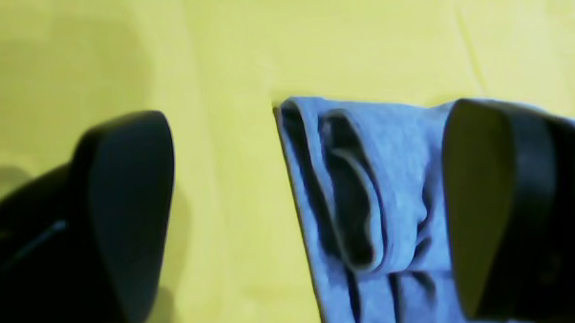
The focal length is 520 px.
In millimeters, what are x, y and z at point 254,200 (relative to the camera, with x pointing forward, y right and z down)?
(250, -15, 19)

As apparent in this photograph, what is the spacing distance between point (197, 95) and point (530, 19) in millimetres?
337

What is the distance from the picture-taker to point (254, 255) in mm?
239

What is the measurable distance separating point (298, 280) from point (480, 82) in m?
0.22

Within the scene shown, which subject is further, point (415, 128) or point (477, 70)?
point (477, 70)

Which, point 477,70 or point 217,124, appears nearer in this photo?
point 217,124

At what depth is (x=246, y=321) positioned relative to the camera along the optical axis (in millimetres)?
226

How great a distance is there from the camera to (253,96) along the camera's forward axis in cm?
27.1

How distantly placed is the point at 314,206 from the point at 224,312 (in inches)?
2.65

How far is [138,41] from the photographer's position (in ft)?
0.82

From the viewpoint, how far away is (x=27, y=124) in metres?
0.21

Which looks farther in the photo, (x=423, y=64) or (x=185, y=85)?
(x=423, y=64)

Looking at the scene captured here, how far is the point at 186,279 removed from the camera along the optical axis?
0.22 metres

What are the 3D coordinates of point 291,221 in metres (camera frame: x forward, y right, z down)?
(0.254, 0.002, 0.029)

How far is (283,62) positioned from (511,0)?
0.26m

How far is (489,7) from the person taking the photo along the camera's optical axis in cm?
41.9

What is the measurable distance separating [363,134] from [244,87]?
6.9 centimetres

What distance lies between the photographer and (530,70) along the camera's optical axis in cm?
41.9

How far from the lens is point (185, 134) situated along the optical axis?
0.800 feet

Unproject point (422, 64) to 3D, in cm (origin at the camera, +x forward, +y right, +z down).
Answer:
(34.8, 9.2, -6.5)

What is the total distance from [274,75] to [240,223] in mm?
87
